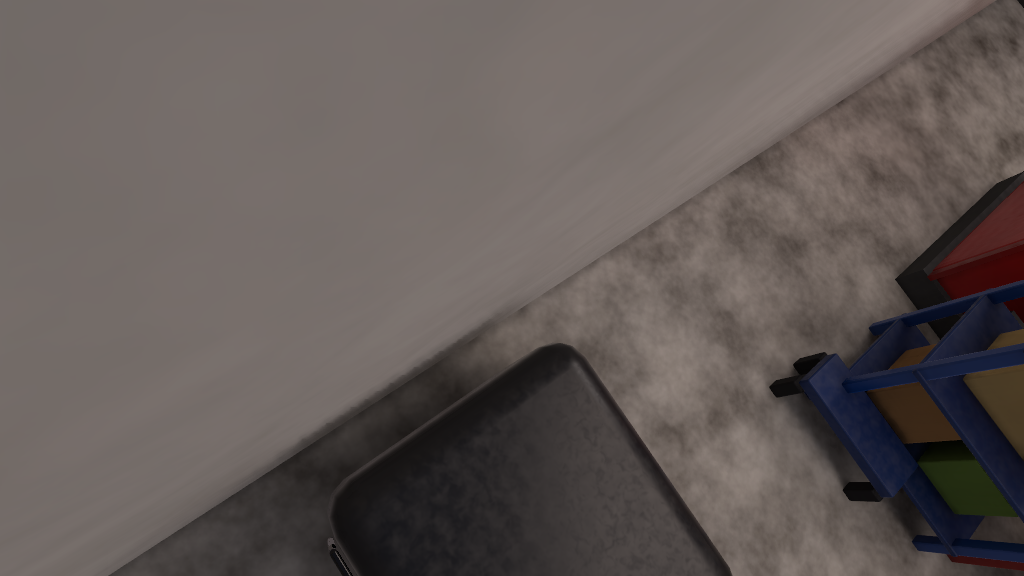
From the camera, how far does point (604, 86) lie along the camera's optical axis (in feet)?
1.607

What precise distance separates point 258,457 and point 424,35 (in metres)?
1.477

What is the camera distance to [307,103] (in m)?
0.255

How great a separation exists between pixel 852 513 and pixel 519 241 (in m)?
2.845

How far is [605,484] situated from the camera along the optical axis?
1905mm

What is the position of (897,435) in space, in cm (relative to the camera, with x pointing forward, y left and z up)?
(287.6, -187.5, -71.8)

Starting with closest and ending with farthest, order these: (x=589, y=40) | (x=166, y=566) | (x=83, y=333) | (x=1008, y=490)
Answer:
(x=83, y=333)
(x=589, y=40)
(x=166, y=566)
(x=1008, y=490)

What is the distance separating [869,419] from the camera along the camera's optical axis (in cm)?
281.1

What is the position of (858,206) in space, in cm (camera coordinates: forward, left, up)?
(359.2, -210.5, 49.5)

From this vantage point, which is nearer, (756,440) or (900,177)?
(756,440)

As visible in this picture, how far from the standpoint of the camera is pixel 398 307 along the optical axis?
818 millimetres

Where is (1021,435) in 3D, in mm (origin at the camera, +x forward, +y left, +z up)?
(2431, -2095, -607)

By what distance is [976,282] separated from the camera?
3182mm

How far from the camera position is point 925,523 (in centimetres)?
303.4

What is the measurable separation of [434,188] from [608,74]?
16.5 centimetres

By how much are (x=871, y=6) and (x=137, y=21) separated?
1.157 meters

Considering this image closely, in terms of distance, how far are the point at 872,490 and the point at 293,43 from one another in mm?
3290

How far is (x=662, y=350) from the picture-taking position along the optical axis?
2874 millimetres

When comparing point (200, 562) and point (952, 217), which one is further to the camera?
point (952, 217)

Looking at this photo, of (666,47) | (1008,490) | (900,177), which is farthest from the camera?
(900,177)

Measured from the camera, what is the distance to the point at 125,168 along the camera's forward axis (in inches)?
8.71

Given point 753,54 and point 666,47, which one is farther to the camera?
point 753,54

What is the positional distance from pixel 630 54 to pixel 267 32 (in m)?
0.323
